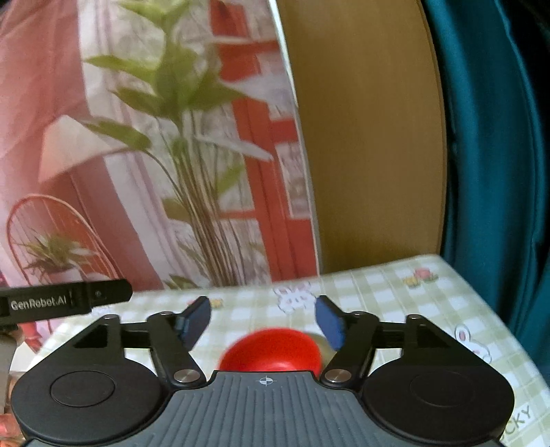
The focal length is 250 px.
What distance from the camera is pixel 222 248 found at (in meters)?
0.57

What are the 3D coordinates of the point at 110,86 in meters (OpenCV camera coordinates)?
(-0.302, -0.304, 0.380)

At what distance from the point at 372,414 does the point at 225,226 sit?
20.06 inches

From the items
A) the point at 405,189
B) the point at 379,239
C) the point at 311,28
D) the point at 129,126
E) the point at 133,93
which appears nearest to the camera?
the point at 311,28

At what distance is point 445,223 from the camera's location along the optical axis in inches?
19.12

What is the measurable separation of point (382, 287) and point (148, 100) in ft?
1.90

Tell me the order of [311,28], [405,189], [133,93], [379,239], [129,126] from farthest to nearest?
[379,239]
[405,189]
[129,126]
[133,93]
[311,28]

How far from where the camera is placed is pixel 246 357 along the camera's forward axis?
0.30 meters

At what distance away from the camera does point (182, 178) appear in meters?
0.48

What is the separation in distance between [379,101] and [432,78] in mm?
136

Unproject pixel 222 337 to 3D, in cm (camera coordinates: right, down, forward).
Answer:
(-6.9, 17.1, 42.3)

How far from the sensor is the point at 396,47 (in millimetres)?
343

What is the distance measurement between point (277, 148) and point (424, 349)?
44.4 centimetres

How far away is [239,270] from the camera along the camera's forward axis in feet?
1.95

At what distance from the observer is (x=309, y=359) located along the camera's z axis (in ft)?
0.89

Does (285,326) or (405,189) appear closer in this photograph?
(285,326)

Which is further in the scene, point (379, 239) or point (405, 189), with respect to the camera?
point (379, 239)

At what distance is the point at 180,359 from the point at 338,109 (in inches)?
19.44

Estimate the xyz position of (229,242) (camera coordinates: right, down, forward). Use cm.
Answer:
(-7.1, 0.6, 55.7)

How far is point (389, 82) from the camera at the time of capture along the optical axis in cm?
38.5

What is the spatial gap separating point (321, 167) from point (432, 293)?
0.33 meters

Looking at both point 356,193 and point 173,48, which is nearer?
point 173,48

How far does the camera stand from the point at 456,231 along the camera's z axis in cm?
47.0
